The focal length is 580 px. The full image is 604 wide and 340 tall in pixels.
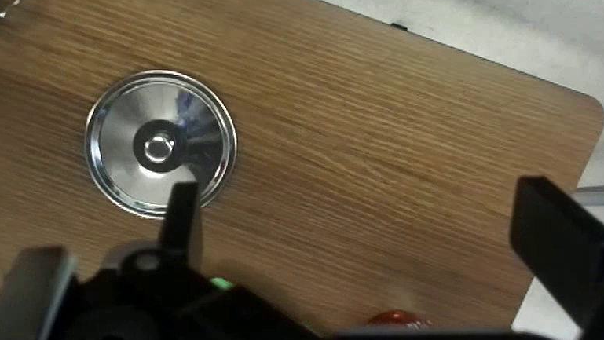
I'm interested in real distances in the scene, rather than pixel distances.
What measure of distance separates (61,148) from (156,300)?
1.045 ft

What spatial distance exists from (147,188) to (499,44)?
0.934 m

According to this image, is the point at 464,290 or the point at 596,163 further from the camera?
the point at 596,163

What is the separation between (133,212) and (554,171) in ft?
0.951

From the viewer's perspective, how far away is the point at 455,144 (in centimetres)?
40.0

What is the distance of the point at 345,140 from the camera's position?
0.399 metres

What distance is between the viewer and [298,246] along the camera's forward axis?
0.415 meters

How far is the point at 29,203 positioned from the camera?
1.294ft

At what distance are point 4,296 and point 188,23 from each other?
0.992ft

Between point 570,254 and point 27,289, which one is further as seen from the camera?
point 570,254

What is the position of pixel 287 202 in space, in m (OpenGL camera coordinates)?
(-0.010, -0.023, -0.407)

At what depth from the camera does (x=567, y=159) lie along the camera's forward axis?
0.404 meters

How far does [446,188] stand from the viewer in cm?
40.8

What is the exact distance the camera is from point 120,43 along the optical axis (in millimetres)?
378

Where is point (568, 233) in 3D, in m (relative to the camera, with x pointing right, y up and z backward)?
(0.062, -0.015, -0.141)

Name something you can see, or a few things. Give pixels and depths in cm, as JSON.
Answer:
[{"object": "metal lid", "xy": [161, 144], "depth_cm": 38.4}]

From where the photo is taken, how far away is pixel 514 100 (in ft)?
1.291

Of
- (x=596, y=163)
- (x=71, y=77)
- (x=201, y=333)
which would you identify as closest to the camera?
(x=201, y=333)
